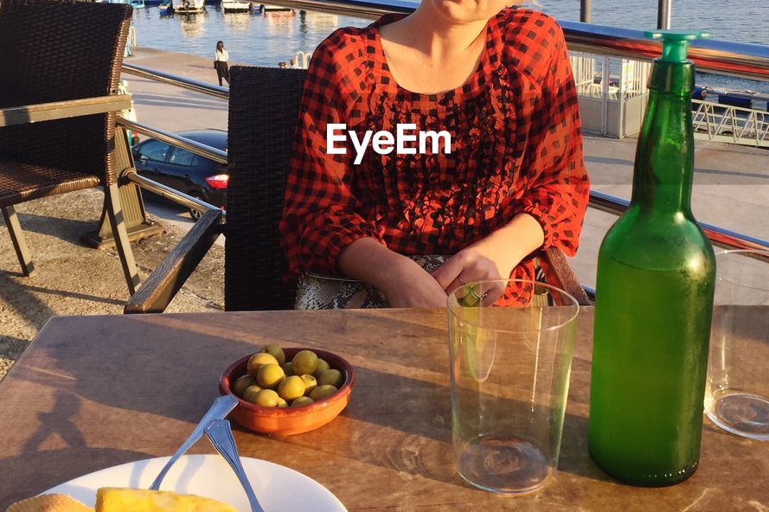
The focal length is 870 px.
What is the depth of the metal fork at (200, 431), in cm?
82.9
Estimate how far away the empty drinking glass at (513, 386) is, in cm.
81.2
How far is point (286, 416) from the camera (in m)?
0.892
